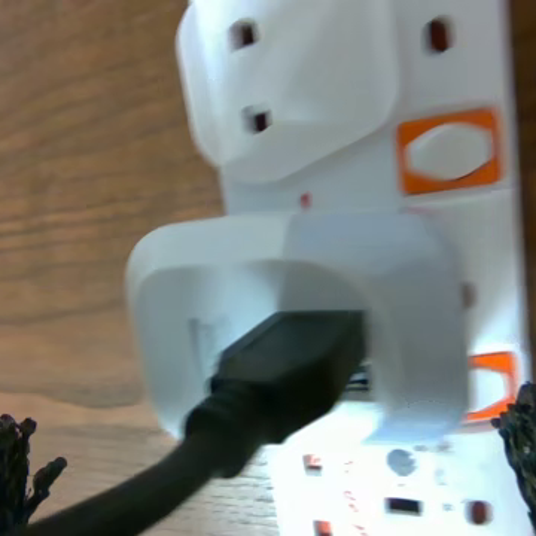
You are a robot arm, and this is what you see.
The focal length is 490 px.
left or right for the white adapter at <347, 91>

right

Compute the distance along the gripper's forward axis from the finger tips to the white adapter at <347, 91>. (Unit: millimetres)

35

